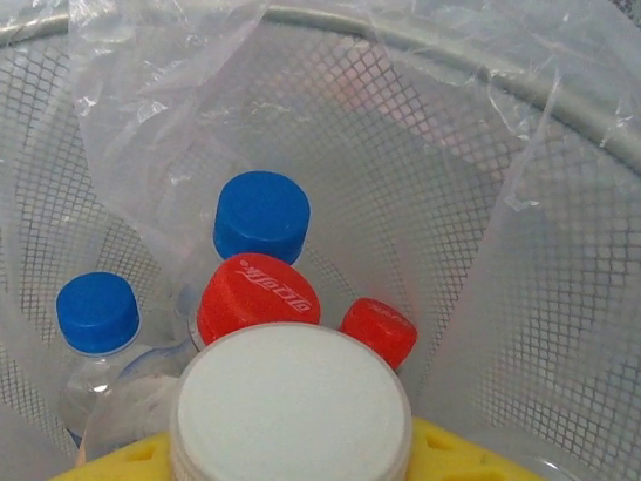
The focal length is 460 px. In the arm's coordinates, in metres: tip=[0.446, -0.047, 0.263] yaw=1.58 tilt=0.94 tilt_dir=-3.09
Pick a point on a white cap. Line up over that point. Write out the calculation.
White cap: pixel (291, 428)
Spot straight below the gripper: (283, 455)
Error right in the picture ≈ 0.003 m
Error up in the picture ≈ -0.002 m
Picture right, in the arm's axes = (cos(yaw), sin(yaw)) = (cos(1.58), sin(1.58)) = (-0.009, 1.000)
Picture up, in the arm's axes = (-sin(yaw), cos(yaw)) = (-1.000, -0.009)
Move = error right × picture right + error up × picture up = 0.003 × (-0.009, 1.000) + (-0.002) × (-1.000, -0.009) = (0.002, 0.003) m
New position = tip + move = (0.446, -0.047) + (0.002, 0.003) = (0.448, -0.044) m
Distance to move = √(0.002² + 0.003²) = 0.004 m
Lined up already (within 0.02 m)? 0.004 < 0.02, so yes
